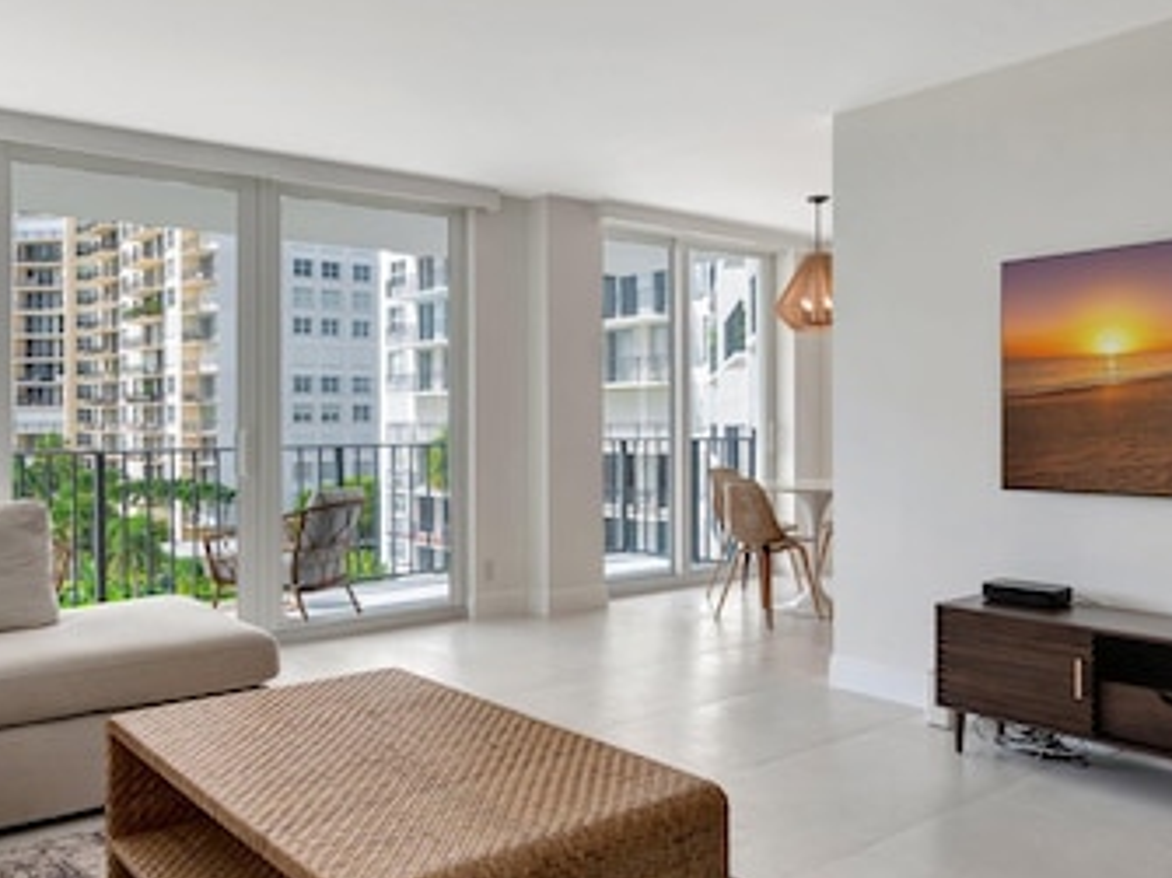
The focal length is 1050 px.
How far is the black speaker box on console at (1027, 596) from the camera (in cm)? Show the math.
Opposite edges: (980, 591), (1073, 600)
Real size ~ 31.0 cm
Apparent size = sqrt((1073 - 980)**2 + (600 - 591)**2) = 93 px
Distance from the camera = focal length * real size / apparent size = 1050 * 31.0 / 93 = 350.0 cm
